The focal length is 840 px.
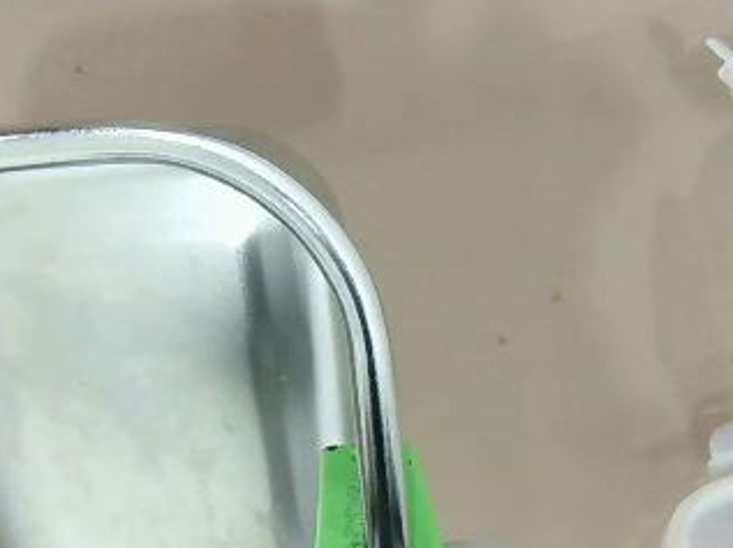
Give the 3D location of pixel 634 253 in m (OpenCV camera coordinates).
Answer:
(0.101, -0.009, 0.310)

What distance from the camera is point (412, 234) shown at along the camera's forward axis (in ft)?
1.016

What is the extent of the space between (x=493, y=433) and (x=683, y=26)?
0.174m

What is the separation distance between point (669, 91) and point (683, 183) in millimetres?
36

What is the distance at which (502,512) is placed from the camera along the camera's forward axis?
34.2cm

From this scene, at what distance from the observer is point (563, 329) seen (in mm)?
319

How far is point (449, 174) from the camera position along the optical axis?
0.995ft

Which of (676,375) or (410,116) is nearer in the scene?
(410,116)

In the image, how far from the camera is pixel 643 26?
0.286 meters

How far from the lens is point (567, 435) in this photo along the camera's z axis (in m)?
0.331

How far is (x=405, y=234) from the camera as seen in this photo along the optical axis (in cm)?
31.0

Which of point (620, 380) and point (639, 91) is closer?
point (639, 91)

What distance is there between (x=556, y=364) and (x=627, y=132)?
9.4cm

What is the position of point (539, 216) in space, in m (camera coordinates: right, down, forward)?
(0.064, -0.022, 0.307)

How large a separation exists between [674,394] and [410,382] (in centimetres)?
10.8

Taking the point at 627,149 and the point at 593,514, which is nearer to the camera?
the point at 627,149

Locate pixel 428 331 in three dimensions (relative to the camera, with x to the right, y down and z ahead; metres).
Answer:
(0.024, 0.022, 0.320)

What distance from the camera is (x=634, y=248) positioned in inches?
12.17

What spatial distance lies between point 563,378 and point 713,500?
76 millimetres

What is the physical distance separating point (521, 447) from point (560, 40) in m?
0.160

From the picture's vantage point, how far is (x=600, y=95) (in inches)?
11.56
